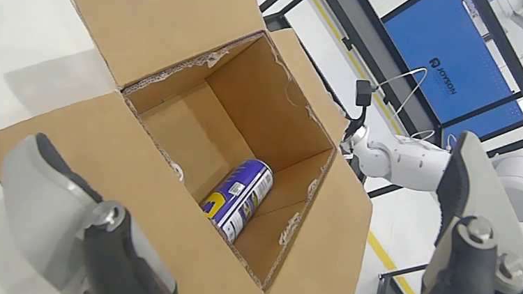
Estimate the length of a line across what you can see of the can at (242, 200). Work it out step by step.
True size: about 6.3 cm
Endpoints: (221, 182), (255, 210)
Size in pixels = sqrt((255 - 221)^2 + (210 - 182)^2) = 44 px
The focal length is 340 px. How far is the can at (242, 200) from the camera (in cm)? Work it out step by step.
Distance = focal length * true size / size in pixels = 340 * 6.3 / 44 = 48.7 cm
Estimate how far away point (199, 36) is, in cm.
38.0
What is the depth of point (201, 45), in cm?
38.2
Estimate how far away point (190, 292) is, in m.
0.245
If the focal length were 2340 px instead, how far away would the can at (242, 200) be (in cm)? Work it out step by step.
Distance = focal length * true size / size in pixels = 2340 * 6.3 / 44 = 335.0 cm
